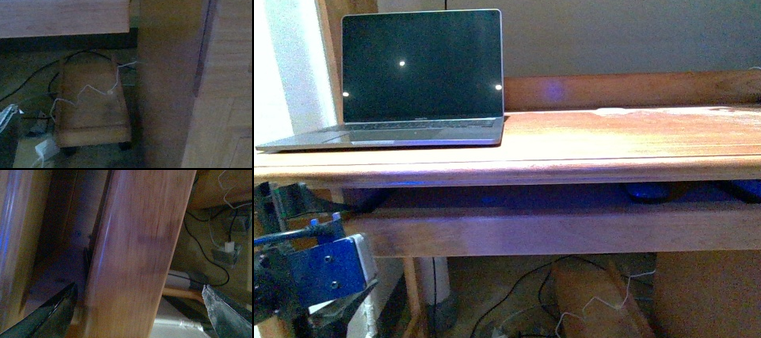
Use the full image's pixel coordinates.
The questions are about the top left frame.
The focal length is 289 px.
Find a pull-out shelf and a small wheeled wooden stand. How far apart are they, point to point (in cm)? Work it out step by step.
Pull-out shelf: pixel (4, 16), depth: about 32.2 cm
Small wheeled wooden stand: pixel (93, 106), depth: about 105.7 cm
Offset in the image plane: about 24.7 cm
Depth offset = 105.7 - 32.2 = 73.5 cm
Total distance = sqrt(offset in the image plane^2 + depth offset^2) = sqrt(24.7^2 + 73.5^2) = 77.5 cm
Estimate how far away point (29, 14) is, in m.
0.32
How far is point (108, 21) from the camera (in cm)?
33.6
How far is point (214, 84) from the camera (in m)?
0.41
